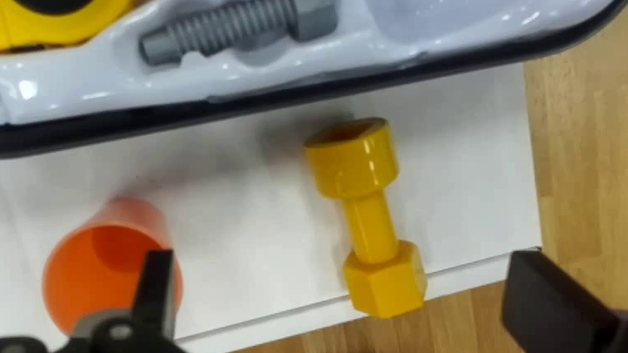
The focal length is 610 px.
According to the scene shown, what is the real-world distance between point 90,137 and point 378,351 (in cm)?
26.9

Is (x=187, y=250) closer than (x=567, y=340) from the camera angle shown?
No

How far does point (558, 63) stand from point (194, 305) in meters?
0.25

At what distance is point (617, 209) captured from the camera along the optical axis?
15.46 inches

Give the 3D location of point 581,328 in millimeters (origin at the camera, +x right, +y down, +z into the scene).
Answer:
(55, 32, 135)

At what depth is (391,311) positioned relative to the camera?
22.0 cm

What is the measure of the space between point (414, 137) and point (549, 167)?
6.88 inches

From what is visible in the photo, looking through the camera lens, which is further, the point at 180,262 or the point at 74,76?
the point at 180,262

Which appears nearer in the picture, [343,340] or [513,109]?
[513,109]

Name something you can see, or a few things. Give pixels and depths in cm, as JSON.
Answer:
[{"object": "ribbed grey bolt", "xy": [237, 21], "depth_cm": 16.4}, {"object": "dark-framed plastic tool box", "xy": [211, 111], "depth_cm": 17.5}]

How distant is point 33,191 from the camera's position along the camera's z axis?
0.21m

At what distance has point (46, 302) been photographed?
169 mm

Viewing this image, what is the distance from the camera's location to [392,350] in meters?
0.39

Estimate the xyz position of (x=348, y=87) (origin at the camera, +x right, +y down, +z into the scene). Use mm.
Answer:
(10, -27, 186)

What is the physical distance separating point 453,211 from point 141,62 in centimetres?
13.5

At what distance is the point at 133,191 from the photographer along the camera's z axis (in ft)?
0.72

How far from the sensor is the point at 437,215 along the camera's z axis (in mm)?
242

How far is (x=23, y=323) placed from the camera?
222 millimetres
